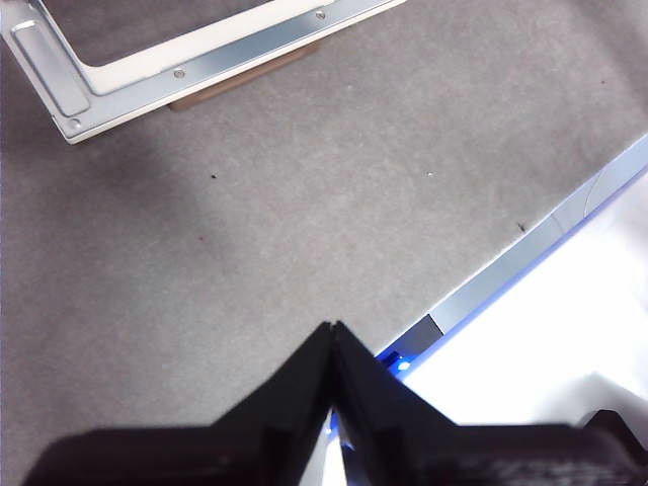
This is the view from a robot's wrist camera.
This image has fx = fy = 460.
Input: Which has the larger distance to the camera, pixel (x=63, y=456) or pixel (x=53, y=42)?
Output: Pixel (x=53, y=42) is farther.
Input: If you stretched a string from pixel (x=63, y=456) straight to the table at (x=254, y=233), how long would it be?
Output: About 30.0 cm apart.
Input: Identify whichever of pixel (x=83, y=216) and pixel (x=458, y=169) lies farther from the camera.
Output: The more distant is pixel (x=458, y=169).
